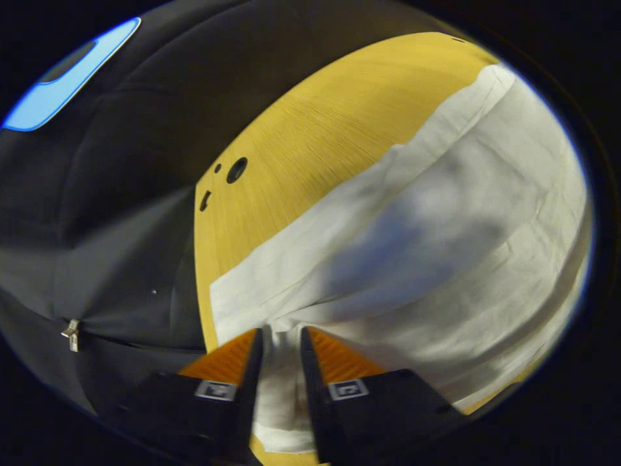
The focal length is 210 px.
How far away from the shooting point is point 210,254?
11.15 inches

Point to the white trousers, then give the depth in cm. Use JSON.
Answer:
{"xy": [450, 246], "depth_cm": 10.0}

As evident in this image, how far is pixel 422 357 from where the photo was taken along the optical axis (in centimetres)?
8.5

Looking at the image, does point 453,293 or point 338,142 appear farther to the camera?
point 338,142

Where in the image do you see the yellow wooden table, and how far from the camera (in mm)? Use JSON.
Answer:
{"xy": [314, 136], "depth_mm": 237}

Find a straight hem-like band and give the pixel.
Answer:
(320,221)

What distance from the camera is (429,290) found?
0.100 meters

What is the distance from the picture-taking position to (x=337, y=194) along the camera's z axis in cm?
17.0

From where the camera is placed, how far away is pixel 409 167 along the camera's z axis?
5.35 inches

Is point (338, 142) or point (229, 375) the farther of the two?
point (338, 142)

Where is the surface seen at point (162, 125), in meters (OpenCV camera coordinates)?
(-0.274, -0.243, 0.270)

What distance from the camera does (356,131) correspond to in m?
0.199

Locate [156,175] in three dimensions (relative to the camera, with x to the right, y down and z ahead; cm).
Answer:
(-35.2, -15.9, 36.8)

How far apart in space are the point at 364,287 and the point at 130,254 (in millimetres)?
596

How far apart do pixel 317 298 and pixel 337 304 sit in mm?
16

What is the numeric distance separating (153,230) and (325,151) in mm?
518

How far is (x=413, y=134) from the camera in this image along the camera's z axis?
0.154 m

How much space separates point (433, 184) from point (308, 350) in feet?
0.443

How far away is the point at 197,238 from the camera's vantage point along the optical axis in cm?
33.6

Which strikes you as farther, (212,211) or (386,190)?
(212,211)
